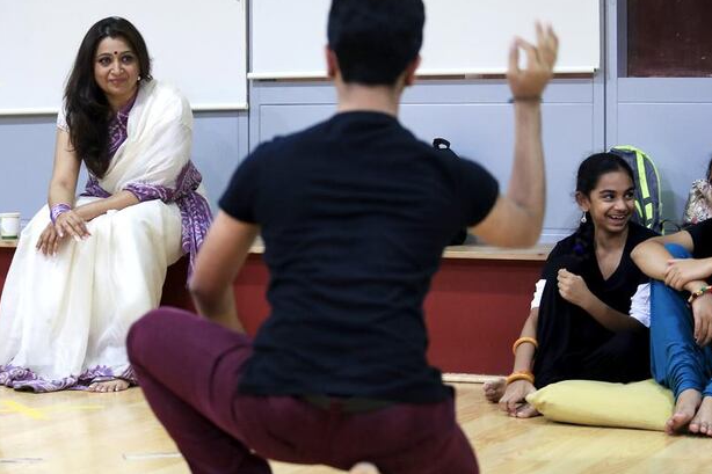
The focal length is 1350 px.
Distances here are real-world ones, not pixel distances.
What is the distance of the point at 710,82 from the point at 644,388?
1385 mm

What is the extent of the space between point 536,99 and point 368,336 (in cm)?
47

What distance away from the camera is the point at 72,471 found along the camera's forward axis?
3.03 meters

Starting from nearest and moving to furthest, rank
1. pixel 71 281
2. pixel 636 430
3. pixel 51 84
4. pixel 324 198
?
pixel 324 198 → pixel 636 430 → pixel 71 281 → pixel 51 84

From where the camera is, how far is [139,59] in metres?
4.61

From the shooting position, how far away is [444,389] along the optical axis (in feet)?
7.09

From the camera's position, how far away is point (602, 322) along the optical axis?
12.4 ft

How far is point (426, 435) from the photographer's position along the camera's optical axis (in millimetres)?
2109

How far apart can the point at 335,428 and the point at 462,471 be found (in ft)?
0.95

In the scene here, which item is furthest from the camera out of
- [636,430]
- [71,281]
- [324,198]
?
[71,281]

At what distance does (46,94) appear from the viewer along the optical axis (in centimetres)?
542

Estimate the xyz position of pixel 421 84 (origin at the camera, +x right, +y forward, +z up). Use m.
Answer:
(0.24, 4.88, 0.55)

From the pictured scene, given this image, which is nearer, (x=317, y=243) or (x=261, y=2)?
(x=317, y=243)

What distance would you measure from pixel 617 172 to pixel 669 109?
2.77ft

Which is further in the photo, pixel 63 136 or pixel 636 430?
pixel 63 136

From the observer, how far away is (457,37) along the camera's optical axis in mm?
4791

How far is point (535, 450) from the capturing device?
3.23 m

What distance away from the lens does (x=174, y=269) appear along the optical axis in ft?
15.7

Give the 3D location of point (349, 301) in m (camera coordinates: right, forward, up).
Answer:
(-0.01, 2.04, -0.10)

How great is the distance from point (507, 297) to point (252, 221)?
2251 mm

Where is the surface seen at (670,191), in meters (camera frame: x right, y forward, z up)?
(1.07, 4.58, 0.15)

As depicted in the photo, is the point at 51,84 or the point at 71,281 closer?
the point at 71,281

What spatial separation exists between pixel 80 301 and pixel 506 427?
156 cm
